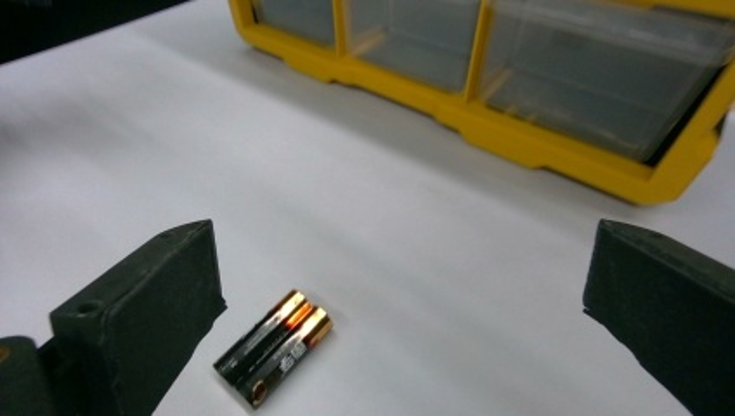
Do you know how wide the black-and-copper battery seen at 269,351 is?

Just about 2.4 centimetres.

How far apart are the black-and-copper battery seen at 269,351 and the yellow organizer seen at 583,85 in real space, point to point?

~21.9 centimetres

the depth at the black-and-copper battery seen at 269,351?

Around 16.6 centimetres.

